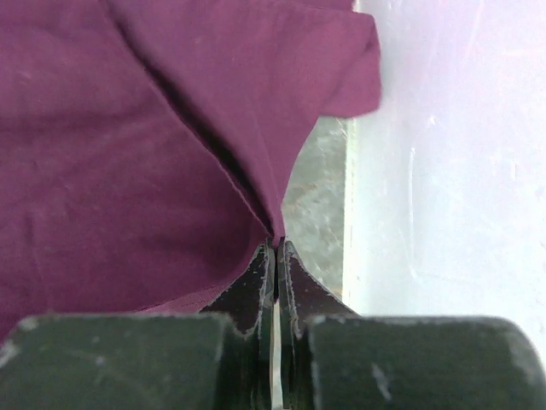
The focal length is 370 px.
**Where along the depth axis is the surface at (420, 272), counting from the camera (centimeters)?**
33.7

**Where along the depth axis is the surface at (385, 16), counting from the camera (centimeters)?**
36.4

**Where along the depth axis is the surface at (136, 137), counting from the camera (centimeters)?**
23.9

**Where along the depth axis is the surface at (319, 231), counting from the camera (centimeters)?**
34.2

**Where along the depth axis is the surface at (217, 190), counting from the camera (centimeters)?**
24.6

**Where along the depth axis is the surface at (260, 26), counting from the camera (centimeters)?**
26.5

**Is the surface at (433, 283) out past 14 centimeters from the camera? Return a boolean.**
true

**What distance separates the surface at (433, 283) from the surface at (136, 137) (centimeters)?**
27.0

